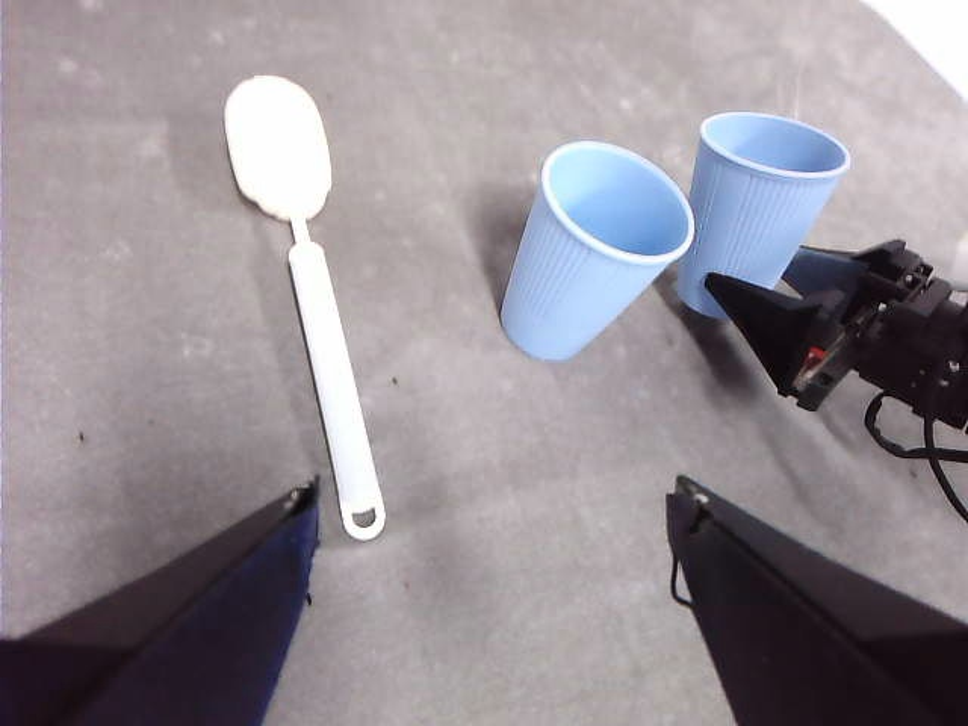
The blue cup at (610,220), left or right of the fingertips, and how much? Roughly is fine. 0.07 m to the right
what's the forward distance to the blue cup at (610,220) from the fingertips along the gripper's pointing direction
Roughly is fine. ~0.28 m
